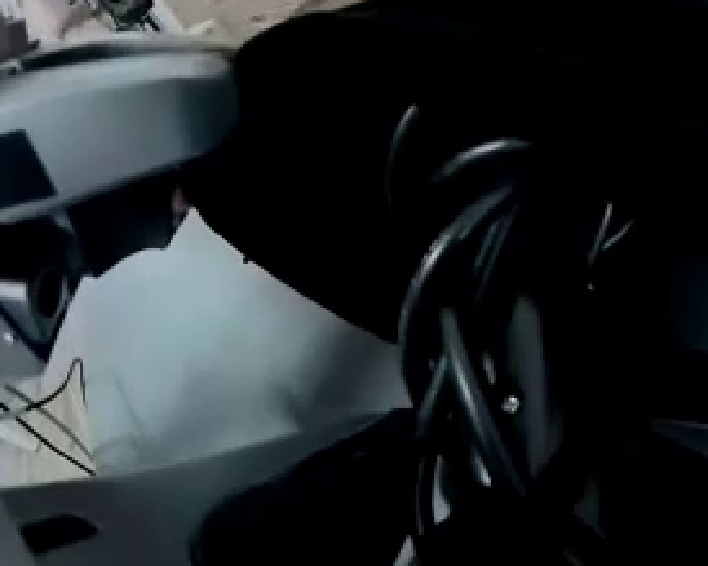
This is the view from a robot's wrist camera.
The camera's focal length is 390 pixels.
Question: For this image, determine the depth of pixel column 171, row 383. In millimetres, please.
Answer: 228 millimetres.

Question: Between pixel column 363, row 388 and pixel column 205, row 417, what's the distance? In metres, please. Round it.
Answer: 0.09 metres.

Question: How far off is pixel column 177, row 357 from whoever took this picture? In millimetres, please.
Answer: 235 millimetres.

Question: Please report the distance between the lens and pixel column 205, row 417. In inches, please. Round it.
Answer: 8 inches.

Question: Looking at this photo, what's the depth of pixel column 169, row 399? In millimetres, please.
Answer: 224 millimetres.

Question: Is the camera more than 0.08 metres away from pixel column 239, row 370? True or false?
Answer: True.

